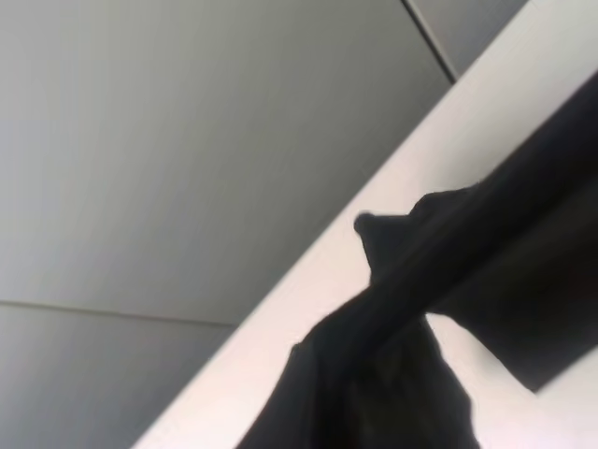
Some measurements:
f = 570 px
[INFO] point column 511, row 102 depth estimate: 15.0 in
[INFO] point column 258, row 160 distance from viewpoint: 21.0 in
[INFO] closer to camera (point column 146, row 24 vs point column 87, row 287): point column 146, row 24
